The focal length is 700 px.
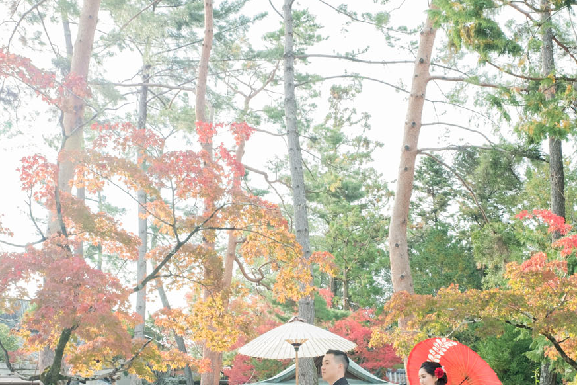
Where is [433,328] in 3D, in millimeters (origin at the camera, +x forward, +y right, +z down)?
(8904, 1862, 1740)

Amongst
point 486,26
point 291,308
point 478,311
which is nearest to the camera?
point 478,311

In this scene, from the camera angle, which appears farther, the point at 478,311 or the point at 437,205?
the point at 437,205

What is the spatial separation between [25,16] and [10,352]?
10.9 metres

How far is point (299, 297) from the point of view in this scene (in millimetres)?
11409

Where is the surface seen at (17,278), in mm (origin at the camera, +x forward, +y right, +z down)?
(8340, -3142, 998)

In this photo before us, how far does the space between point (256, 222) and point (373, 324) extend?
37.9 ft

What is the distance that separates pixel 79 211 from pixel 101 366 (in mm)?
2509

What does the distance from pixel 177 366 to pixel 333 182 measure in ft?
28.9

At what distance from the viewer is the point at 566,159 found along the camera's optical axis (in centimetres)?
1745

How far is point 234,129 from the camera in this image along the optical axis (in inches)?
442

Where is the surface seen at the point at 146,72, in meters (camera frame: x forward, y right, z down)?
(21.82, -4.32, -3.65)

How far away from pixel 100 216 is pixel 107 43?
11160 millimetres

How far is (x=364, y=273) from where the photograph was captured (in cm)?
2473

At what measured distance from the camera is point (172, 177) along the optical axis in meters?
9.63

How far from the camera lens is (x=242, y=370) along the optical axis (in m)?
20.5

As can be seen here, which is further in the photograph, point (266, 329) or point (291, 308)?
point (291, 308)

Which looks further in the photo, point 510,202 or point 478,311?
point 510,202

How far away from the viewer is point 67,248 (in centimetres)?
899

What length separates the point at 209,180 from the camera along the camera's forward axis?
975cm

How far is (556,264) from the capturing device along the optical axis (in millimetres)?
9415

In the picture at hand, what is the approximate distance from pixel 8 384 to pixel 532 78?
448 inches

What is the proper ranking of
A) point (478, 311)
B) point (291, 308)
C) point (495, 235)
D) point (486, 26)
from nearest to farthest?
1. point (478, 311)
2. point (486, 26)
3. point (495, 235)
4. point (291, 308)
